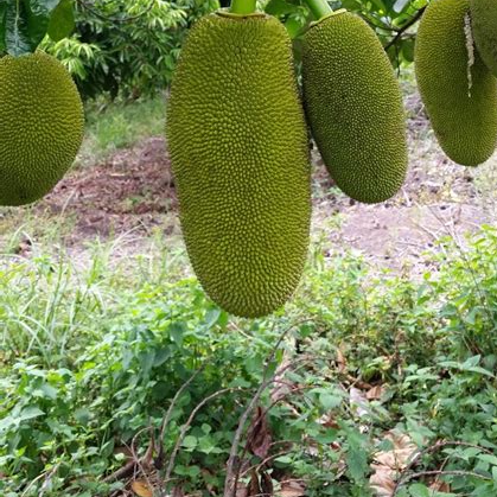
Let me know the depth of the point at 95,432. Roughly is fine. Use a full sentence. Answer: Along the camera's viewing axis, the point at 95,432 is 9 feet out.
what depth is the fallen dry leaf at 390,463 at
Roughly is fine. Use a full sentence. Answer: The fallen dry leaf at 390,463 appears at a camera distance of 9 feet.
Depth check: is the point at 50,146 in front of the jackfruit at 240,160 from the camera's point of view? Answer yes or no. Answer: No.
How much distance separates the camera from the point at 220,31? Roughly is fine. Use a full sentence. Answer: The distance from the camera to the point at 220,31 is 4 feet.
